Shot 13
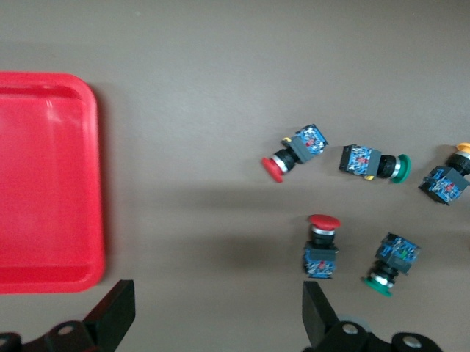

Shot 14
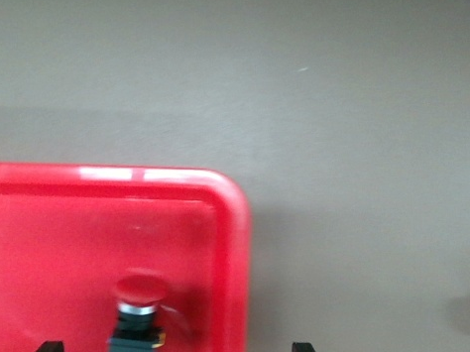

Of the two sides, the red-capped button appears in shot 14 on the left.
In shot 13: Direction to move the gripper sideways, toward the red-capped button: right.
